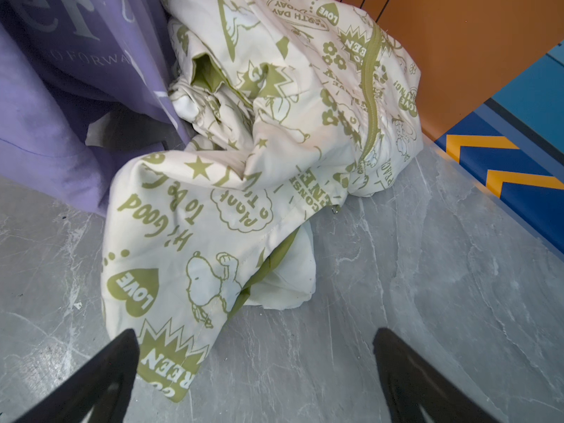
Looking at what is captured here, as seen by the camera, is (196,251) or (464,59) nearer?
(196,251)

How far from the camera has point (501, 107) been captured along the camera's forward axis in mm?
377

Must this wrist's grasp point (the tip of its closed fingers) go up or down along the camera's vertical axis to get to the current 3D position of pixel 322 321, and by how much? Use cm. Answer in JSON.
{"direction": "down", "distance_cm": 6.7}

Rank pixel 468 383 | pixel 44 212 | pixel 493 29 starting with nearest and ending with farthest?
pixel 44 212 < pixel 468 383 < pixel 493 29

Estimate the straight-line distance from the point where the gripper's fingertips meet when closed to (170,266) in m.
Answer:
0.084

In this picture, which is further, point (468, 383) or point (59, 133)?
point (468, 383)

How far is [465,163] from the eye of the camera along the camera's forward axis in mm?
452

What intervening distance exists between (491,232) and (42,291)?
22.55 inches

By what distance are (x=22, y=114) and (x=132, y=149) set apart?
0.168m

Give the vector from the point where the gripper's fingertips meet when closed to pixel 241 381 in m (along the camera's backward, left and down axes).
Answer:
(-0.139, 0.028, 0.108)

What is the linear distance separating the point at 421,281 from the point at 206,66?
1.107ft

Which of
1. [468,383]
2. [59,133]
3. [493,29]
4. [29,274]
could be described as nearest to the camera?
[59,133]

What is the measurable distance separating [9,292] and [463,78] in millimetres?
618

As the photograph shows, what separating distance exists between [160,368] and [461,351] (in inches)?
13.10

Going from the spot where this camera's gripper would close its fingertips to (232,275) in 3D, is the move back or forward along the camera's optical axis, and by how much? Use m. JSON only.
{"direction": "forward", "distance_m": 0.086}

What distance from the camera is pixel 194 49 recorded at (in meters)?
0.162

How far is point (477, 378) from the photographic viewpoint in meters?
0.301

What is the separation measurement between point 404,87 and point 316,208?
24.2 cm

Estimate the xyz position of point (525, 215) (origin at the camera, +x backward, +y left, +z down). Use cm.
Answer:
(-44.2, -40.0, 0.5)

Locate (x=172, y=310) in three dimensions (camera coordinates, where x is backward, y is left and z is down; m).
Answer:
(-0.156, 0.075, 0.063)

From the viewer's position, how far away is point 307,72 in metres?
0.165

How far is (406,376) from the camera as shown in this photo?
0.265 ft

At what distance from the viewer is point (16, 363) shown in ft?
0.622

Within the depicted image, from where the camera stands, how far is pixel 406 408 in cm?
8.5

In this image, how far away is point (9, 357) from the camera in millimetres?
190

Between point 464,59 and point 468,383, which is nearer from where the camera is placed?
point 468,383

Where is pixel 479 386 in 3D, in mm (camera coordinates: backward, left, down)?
(-299, -219, 183)
